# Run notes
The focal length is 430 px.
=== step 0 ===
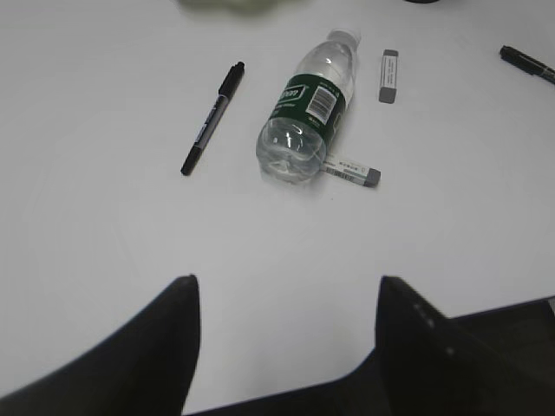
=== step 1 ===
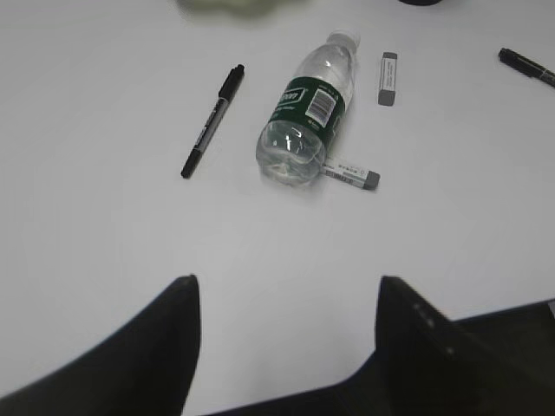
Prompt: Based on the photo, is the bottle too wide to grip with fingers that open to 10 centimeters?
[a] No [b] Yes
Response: [a]

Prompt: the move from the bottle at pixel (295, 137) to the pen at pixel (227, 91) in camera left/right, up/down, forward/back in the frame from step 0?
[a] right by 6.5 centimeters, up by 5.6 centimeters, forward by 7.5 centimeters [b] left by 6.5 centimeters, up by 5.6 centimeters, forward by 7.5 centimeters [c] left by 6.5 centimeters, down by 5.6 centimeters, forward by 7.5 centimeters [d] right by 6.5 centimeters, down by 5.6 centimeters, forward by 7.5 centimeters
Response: [b]

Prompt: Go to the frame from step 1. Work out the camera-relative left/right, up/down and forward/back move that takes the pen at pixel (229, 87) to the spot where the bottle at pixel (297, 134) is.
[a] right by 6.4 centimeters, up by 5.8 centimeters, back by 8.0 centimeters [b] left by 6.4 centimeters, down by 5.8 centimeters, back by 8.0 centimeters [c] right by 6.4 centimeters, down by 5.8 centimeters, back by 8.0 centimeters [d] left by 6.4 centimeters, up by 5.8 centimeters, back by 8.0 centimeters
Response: [c]

